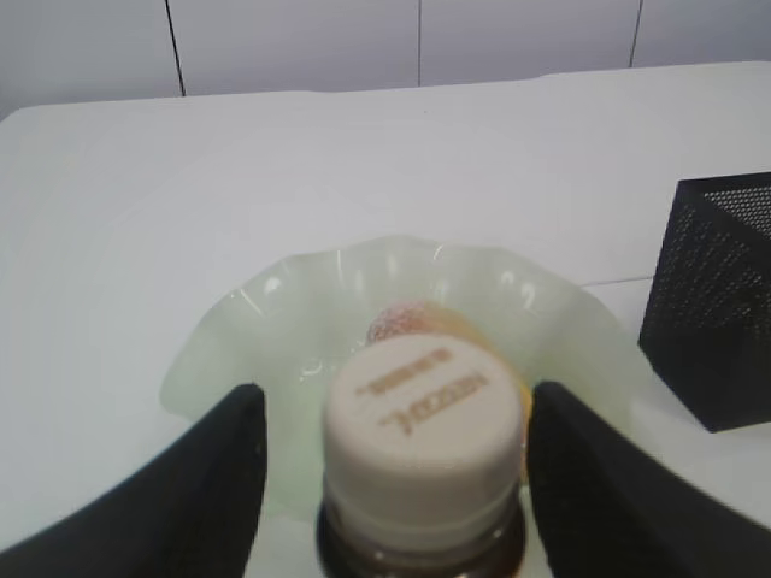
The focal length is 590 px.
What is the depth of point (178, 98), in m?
0.923
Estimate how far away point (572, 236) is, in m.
0.496
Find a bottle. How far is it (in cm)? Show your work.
Pixel: (424, 424)
Edge pixels: (324, 456), (521, 456)
Size in pixels = 521 - 324 = 197 px
Actual size ≈ 3.0 cm
Distance from the camera = focal length * actual size / size in pixels = 590 * 3.0 / 197 = 9.0 cm
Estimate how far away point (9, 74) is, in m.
0.905
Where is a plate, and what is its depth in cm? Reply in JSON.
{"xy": [284, 330], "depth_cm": 33.7}
